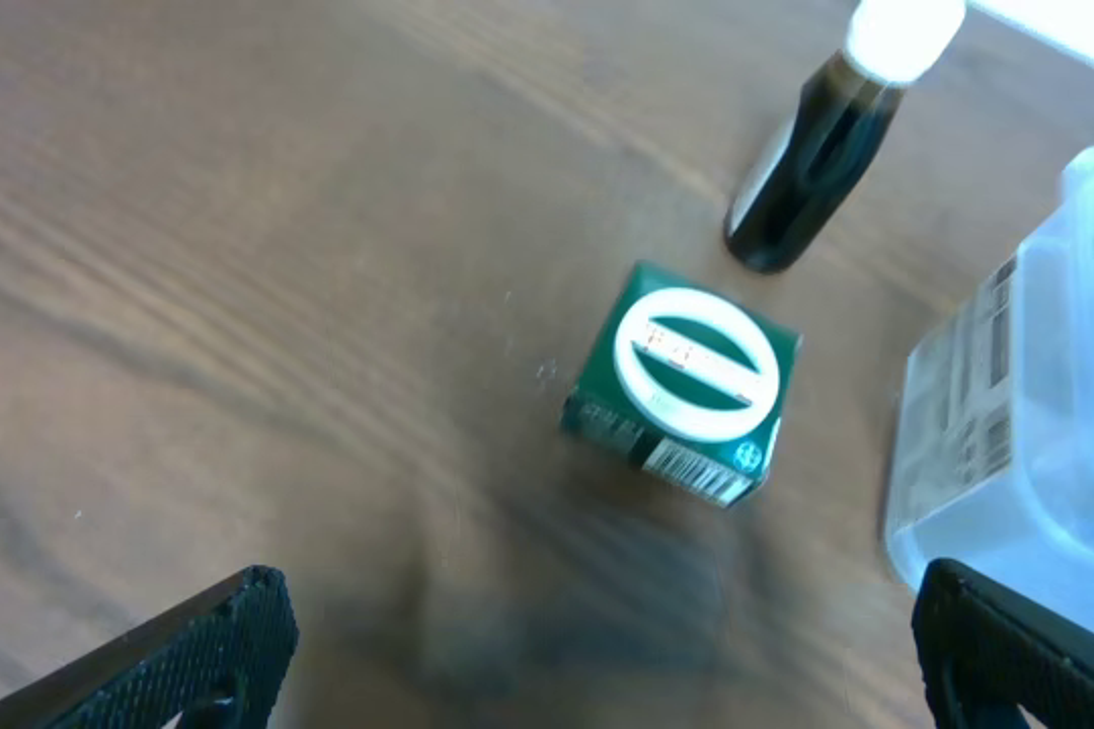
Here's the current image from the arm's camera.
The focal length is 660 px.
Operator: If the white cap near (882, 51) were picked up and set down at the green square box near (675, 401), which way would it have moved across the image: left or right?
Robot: left
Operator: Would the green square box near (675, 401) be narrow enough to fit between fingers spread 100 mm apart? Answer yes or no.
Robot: yes
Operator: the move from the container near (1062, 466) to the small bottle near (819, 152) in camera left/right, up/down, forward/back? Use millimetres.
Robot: left by 33 mm; up by 98 mm; forward by 71 mm
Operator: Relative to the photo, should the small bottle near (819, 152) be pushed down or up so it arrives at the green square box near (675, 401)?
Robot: down
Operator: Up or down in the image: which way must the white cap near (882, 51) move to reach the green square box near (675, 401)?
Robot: down
